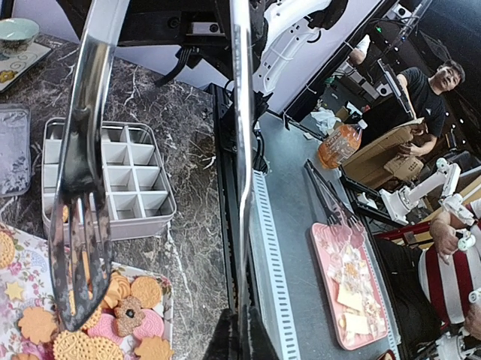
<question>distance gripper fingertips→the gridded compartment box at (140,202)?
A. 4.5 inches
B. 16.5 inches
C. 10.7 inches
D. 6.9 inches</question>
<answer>C</answer>
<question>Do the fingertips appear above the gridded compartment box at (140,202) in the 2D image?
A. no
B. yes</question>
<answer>A</answer>
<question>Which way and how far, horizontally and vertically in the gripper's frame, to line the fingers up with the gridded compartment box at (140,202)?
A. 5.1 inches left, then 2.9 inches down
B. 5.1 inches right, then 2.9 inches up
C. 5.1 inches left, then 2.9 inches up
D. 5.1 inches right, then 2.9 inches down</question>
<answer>A</answer>
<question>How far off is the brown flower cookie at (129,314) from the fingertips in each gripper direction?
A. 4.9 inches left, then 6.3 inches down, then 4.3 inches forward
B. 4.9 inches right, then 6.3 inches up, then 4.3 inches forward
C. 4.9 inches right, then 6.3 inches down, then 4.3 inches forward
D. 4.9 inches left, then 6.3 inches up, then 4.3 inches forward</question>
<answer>A</answer>
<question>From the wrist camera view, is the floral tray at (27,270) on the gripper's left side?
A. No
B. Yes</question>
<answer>B</answer>
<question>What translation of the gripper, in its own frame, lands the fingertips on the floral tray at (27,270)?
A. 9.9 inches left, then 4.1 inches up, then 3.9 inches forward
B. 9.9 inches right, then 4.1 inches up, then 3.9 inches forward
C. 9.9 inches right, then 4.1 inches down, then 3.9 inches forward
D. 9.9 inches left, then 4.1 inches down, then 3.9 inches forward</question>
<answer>D</answer>
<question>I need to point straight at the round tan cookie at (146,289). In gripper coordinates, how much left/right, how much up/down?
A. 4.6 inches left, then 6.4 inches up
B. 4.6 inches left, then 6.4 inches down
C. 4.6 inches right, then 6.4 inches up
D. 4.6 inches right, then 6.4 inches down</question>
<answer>B</answer>
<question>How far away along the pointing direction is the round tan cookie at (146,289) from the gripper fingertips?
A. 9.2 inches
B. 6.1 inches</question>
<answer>B</answer>
